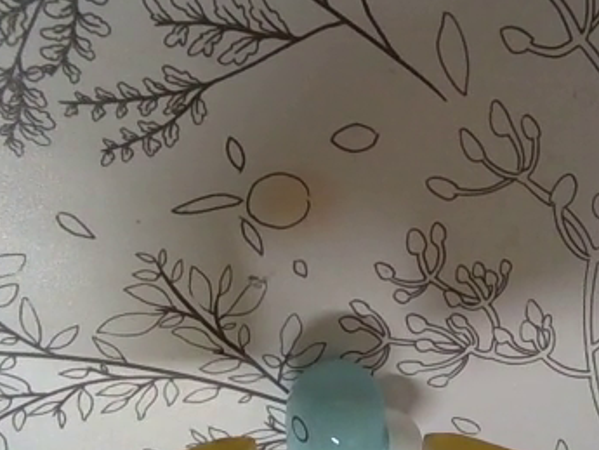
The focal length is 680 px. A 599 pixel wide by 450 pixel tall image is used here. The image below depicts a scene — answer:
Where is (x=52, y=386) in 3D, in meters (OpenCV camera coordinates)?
(-0.038, 0.025, 0.106)

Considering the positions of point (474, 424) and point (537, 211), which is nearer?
point (537, 211)

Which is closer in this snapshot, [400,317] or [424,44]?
[424,44]

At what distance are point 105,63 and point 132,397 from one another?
0.053 metres

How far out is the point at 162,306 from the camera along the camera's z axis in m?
0.102

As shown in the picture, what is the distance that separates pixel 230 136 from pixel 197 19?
1.6cm

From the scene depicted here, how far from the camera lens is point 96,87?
0.278 ft

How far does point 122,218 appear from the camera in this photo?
9.4cm

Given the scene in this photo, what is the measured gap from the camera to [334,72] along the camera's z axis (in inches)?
3.47

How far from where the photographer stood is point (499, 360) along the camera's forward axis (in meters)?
0.117

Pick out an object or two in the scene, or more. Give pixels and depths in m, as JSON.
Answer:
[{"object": "table", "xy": [32, 228], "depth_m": 0.093}, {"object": "teal earbud", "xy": [335, 423], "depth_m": 0.103}]

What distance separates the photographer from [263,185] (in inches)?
3.72

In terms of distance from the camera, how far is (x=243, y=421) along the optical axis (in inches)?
4.52

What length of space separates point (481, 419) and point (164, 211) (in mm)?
70

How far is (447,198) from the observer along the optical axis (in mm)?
100

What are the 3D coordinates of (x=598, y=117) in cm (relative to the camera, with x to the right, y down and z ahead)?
(4.4, -1.6, 9.7)

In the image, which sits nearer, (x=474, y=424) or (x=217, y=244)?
(x=217, y=244)

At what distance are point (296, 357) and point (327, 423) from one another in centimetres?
1.2
